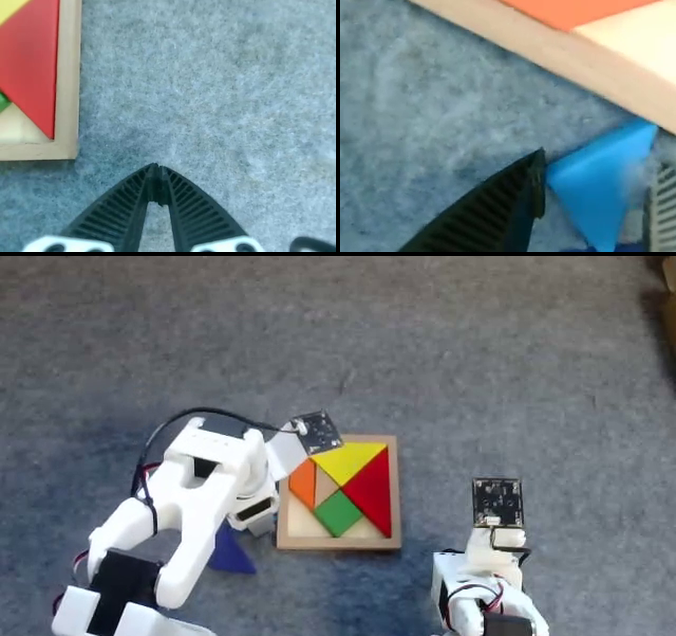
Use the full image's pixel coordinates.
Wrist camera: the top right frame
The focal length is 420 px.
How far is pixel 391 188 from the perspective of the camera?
0.133m

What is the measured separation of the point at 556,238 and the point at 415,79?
0.064 meters

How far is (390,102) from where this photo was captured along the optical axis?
0.390 ft

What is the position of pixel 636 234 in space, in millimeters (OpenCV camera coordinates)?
(39, 33, 128)

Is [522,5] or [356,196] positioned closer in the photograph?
[522,5]

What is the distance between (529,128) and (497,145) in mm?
11

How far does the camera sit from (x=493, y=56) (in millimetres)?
107

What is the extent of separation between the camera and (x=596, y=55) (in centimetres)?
9.7

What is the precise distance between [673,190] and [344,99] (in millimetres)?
90

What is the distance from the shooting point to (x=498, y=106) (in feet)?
0.375

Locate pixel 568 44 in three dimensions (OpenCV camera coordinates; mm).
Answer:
(14, -19, 96)

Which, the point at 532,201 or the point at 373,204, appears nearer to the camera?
the point at 532,201

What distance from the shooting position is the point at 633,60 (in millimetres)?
100

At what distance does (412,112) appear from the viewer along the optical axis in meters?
0.119

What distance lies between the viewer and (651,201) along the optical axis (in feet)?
0.329

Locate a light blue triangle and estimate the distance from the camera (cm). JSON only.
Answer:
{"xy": [598, 186], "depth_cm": 11.3}

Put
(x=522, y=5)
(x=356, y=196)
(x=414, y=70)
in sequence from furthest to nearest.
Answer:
(x=356, y=196) > (x=414, y=70) > (x=522, y=5)
